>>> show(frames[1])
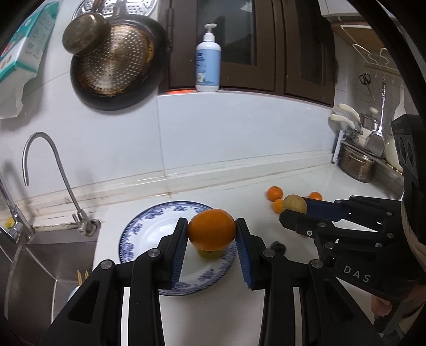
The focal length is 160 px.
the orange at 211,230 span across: 3.4 centimetres
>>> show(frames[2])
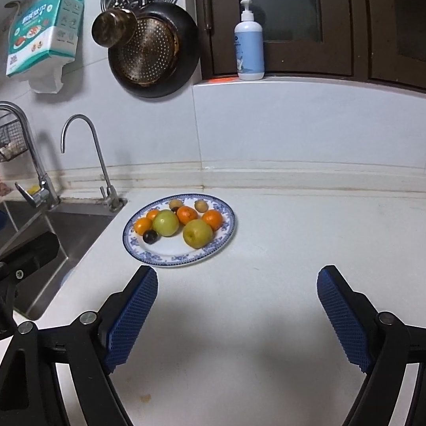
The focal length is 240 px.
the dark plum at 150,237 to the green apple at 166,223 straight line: 4.0 centimetres
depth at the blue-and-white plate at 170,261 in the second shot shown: 36.9 centimetres
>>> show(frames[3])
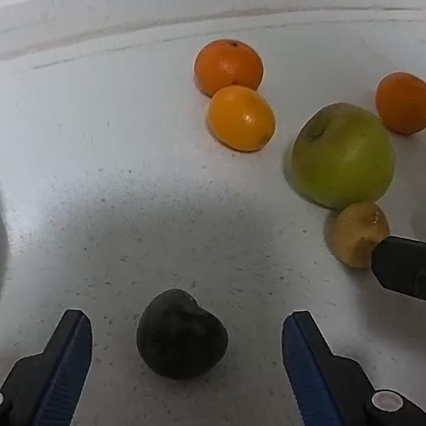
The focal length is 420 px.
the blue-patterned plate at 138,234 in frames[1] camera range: 28.9 centimetres
